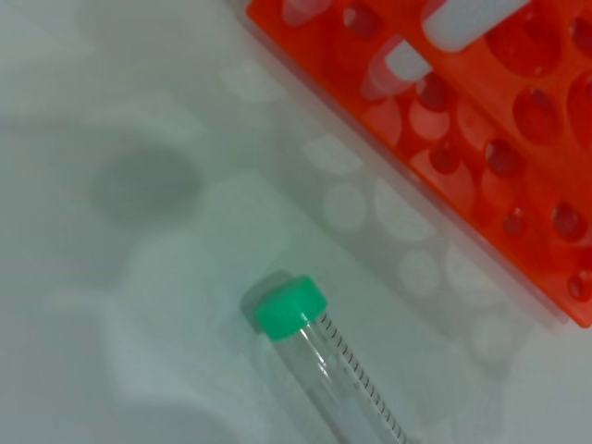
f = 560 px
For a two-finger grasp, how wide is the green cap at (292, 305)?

2.1 cm.

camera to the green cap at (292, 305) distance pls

16.3 cm.

